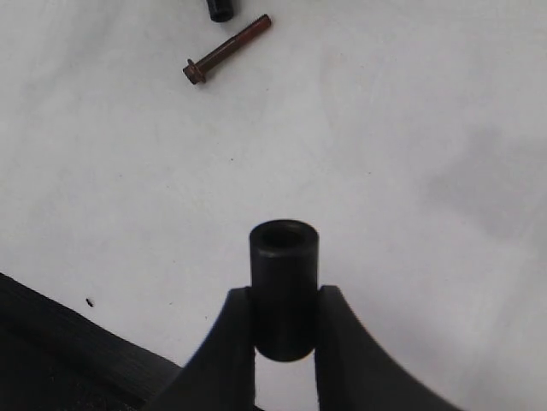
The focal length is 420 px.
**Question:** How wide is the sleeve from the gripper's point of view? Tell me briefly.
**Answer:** Close to 0.016 m.

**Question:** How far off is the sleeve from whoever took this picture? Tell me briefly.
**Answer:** Maybe 0.099 m.

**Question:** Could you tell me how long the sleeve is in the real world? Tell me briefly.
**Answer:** It measures roughly 0.036 m.

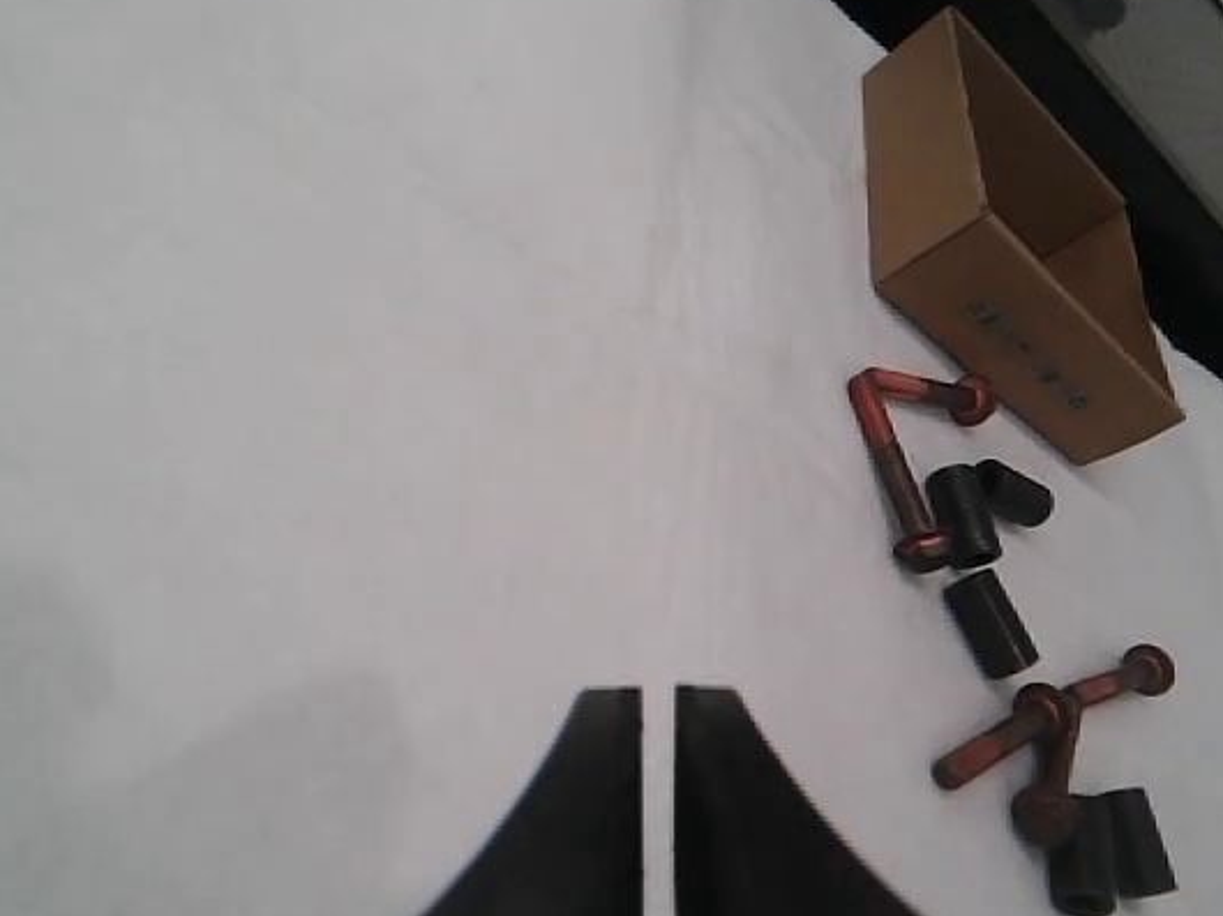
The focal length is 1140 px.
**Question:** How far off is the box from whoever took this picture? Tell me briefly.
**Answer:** Maybe 0.461 m.

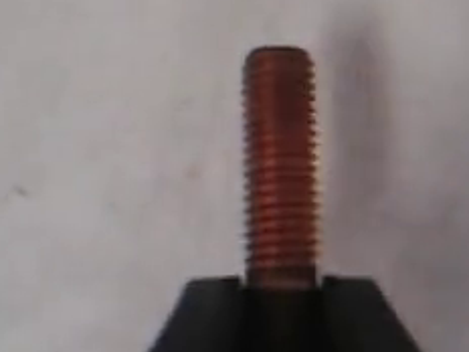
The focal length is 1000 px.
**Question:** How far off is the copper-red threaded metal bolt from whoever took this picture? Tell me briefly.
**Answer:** Maybe 0.117 m.

